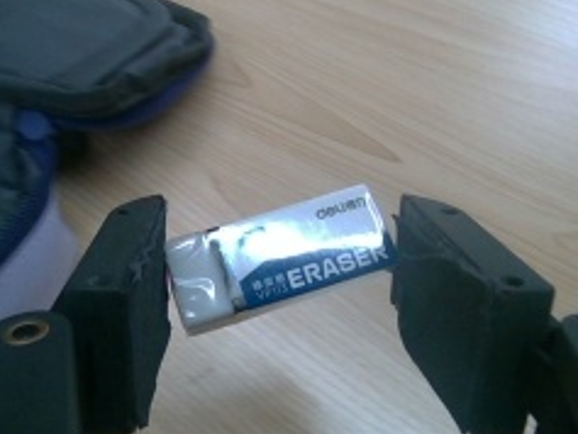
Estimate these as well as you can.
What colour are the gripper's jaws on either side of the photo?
Black
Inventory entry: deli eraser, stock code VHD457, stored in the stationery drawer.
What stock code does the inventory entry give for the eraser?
VHD457
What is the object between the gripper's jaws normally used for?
It is used for rubbing out pencil marks.
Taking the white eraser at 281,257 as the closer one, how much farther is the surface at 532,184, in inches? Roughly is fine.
About 5 inches
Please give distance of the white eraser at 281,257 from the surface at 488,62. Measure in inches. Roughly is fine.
About 8 inches
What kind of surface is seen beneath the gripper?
A light wood-grain surface
